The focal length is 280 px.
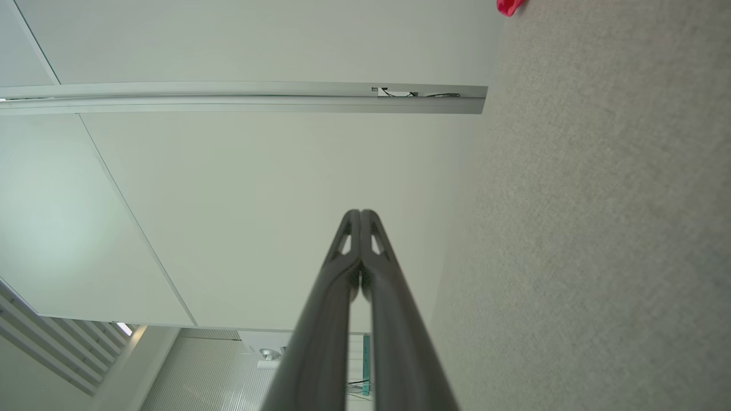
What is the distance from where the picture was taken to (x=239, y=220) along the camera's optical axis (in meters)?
0.878

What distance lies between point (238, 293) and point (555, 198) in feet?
3.819

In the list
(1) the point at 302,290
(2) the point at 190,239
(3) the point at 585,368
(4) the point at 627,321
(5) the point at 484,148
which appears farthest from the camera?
(1) the point at 302,290

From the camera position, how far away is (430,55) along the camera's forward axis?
1.930ft

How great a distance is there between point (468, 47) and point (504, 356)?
57.0cm

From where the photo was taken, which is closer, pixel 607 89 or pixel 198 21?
pixel 607 89

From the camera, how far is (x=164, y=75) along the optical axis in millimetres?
630

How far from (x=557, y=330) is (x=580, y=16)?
0.707 ft

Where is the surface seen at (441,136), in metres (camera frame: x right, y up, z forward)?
(0.195, 0.160, 0.694)

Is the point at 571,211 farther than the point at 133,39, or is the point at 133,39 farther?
the point at 133,39

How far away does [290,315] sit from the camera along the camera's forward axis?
46.72 inches

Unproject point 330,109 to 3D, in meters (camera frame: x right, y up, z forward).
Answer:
(-0.076, 0.216, 0.665)

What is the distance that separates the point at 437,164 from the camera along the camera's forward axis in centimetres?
74.1

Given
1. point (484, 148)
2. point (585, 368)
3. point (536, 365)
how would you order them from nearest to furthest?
point (585, 368), point (536, 365), point (484, 148)

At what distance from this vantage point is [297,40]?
0.578m

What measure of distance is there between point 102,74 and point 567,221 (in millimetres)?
920

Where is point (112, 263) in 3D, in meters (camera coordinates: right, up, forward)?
(-0.946, -0.238, 1.027)

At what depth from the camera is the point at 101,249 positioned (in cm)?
98.5

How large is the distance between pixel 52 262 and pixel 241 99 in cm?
110.4

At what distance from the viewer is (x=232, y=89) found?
0.648 metres

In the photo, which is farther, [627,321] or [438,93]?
[438,93]

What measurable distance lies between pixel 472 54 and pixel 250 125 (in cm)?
53.5

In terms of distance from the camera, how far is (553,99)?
0.207 m
